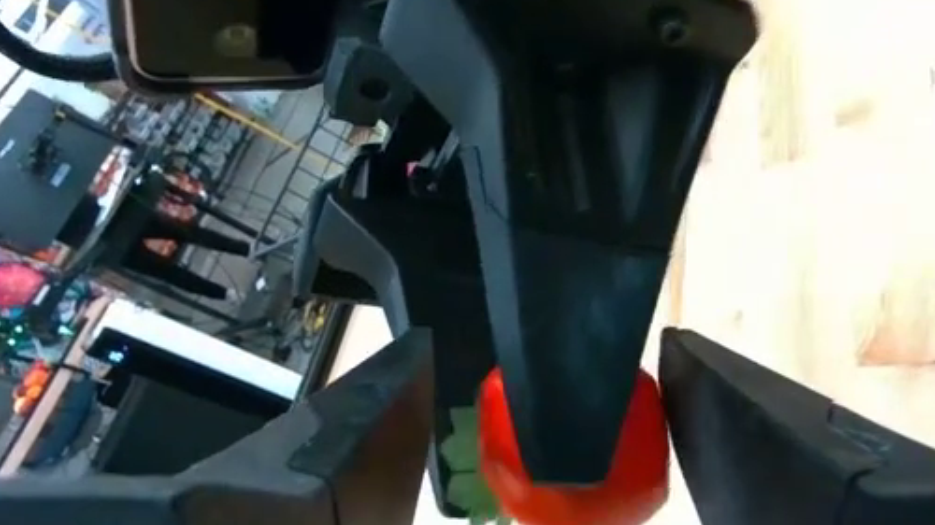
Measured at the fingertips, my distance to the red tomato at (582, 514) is 0.028 m.
